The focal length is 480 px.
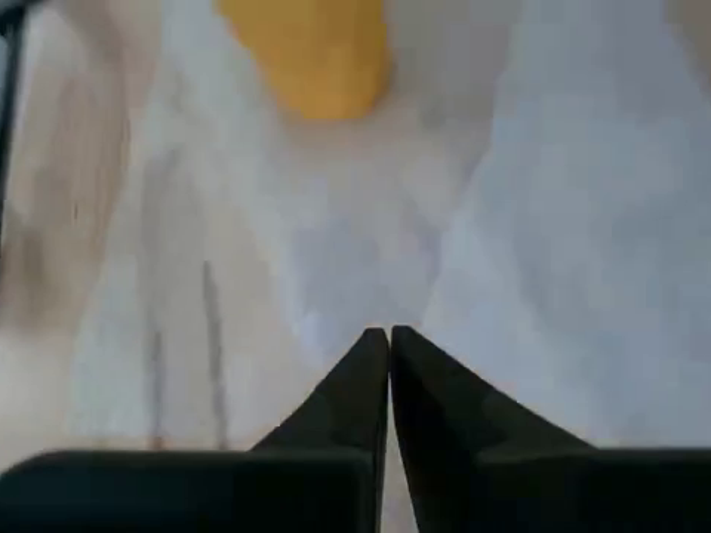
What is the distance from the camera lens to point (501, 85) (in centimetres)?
27.7

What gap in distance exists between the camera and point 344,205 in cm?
26.5

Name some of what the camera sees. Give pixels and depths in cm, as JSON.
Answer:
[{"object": "mug", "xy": [316, 61], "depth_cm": 25.2}]

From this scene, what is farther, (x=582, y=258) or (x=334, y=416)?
(x=582, y=258)

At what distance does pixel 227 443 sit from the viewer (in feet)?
0.718

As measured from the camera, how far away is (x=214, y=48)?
367 millimetres

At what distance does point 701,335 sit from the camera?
19.2 cm

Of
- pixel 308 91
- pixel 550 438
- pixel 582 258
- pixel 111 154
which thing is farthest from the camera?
pixel 111 154

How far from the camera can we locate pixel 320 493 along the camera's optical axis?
34 millimetres

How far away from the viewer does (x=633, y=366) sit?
193 millimetres

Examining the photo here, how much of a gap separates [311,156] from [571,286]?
6.34 inches

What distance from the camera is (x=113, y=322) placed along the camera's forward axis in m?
0.268

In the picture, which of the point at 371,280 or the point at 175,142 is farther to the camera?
the point at 175,142

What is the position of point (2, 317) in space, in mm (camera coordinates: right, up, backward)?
(-218, -31, -291)

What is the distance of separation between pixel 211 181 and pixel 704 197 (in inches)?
10.33

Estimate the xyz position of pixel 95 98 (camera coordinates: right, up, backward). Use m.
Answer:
(-0.206, 0.134, -0.377)

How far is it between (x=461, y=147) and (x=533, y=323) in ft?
0.351
